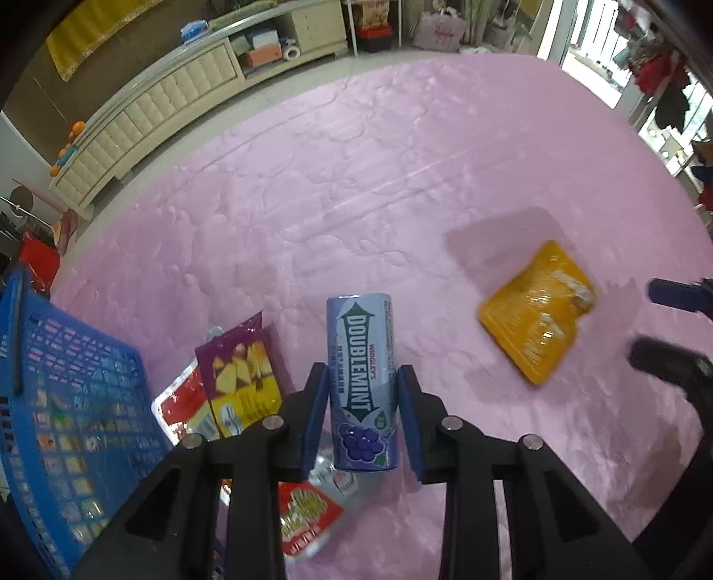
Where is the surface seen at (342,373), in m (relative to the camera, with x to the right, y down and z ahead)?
(-0.007, 0.030, 0.106)

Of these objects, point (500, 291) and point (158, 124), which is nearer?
point (500, 291)

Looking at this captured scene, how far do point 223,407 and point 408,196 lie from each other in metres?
0.18

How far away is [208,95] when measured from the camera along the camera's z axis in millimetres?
848

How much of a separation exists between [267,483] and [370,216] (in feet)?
0.53

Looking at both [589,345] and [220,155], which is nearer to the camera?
[589,345]

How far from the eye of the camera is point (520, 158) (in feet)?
0.60

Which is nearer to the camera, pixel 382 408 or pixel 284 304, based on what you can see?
pixel 382 408

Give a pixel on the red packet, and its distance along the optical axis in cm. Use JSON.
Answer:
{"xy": [308, 522], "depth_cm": 11.0}

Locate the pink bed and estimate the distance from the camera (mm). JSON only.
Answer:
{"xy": [401, 179], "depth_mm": 183}

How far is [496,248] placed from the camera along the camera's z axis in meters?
0.16

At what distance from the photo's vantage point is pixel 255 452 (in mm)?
59

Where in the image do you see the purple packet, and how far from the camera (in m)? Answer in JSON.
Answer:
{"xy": [239, 379], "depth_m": 0.130}

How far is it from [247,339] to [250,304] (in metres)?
0.03

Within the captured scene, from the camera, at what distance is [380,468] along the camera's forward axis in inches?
3.74

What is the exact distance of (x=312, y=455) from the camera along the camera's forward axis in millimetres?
70

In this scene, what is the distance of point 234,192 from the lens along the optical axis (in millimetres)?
195

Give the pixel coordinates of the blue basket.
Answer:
(76, 424)

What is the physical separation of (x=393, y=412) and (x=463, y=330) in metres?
0.07

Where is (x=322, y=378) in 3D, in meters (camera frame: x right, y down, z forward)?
(-0.014, 0.030, 0.101)

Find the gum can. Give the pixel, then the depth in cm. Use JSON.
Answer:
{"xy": [362, 379], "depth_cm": 10.4}

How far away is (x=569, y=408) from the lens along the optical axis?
12.4cm
